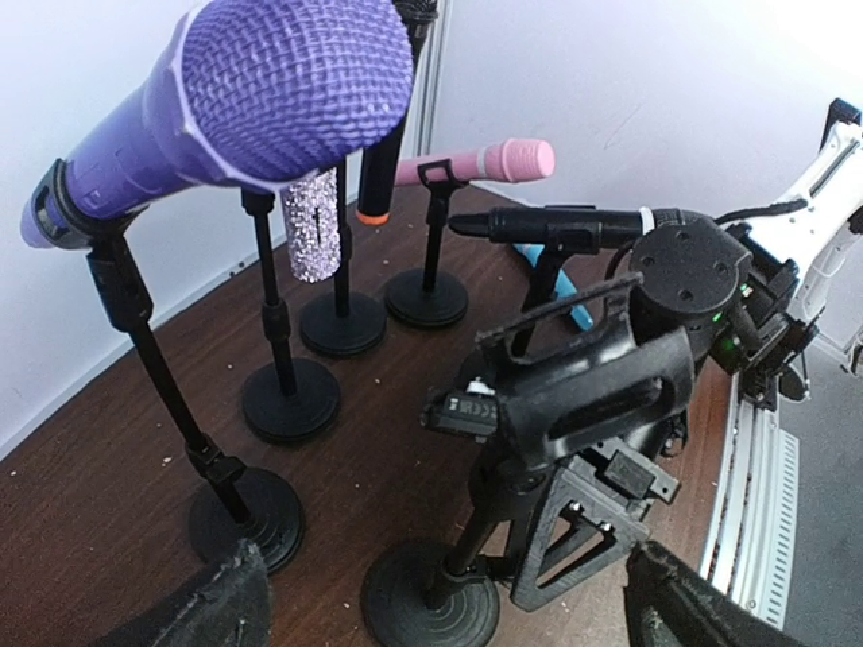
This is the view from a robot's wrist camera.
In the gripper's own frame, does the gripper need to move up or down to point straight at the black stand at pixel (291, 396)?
Down
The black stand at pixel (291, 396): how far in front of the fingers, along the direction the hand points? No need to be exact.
Roughly 33 cm
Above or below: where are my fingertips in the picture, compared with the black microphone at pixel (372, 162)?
Below
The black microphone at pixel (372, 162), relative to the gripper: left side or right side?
Left
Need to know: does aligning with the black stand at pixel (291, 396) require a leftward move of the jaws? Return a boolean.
True
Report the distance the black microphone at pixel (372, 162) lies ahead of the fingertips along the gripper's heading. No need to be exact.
Roughly 35 cm
